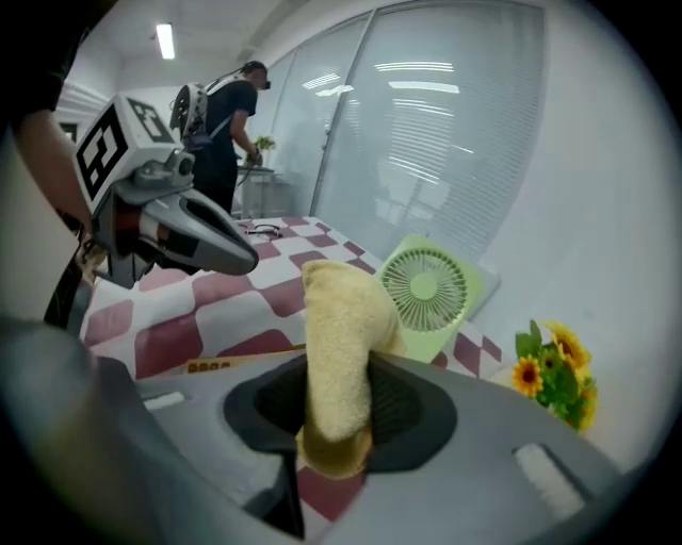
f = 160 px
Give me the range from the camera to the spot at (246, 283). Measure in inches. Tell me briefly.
Roughly 8.8 inches.
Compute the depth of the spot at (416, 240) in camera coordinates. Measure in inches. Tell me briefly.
Estimated at 8.7 inches.
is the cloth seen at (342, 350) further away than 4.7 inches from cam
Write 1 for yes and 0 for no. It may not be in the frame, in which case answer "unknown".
0
